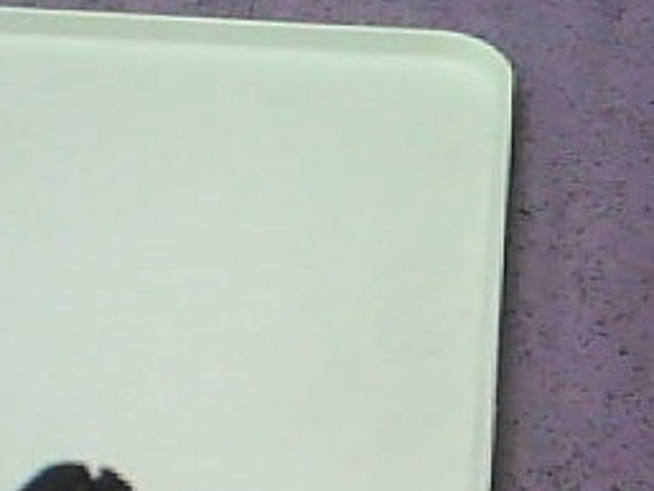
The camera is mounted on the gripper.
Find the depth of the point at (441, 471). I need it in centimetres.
The point at (441, 471) sits about 35.6 cm away.
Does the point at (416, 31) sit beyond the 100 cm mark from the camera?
nope
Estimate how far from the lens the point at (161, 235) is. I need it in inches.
About 17.2 in.
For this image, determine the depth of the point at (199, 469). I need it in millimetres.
Depth: 363 mm.
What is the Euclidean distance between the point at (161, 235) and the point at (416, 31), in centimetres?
Somewhere around 14.3 cm.
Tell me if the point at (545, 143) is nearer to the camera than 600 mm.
yep
